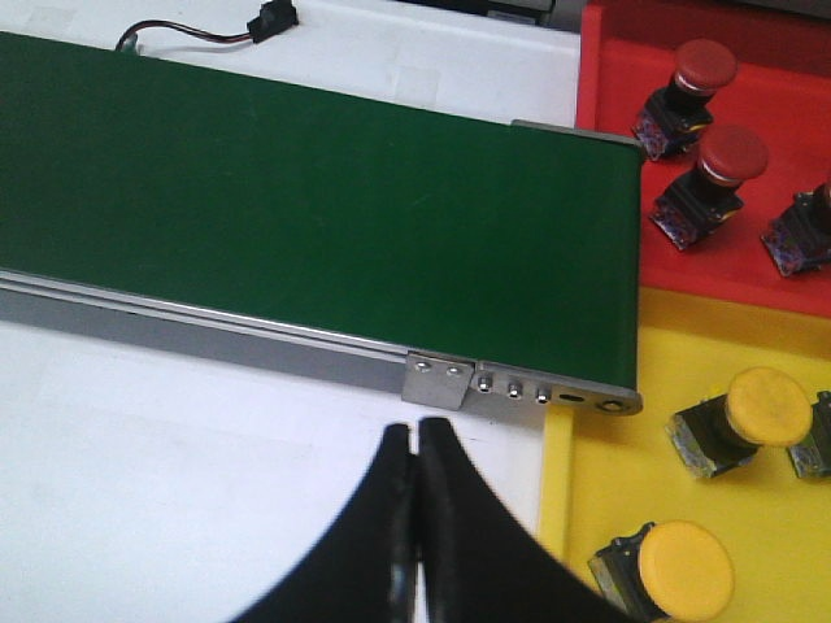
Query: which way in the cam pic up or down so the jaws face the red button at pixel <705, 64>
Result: up
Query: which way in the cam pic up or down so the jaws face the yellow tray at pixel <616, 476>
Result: down
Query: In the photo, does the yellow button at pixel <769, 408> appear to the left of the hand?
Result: no
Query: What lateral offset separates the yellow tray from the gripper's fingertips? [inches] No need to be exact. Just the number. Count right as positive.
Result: +4
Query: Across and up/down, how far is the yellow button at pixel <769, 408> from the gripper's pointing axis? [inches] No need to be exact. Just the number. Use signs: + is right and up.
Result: +6, -3
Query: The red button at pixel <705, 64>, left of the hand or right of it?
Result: right
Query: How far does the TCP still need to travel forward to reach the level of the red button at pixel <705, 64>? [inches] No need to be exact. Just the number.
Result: 12
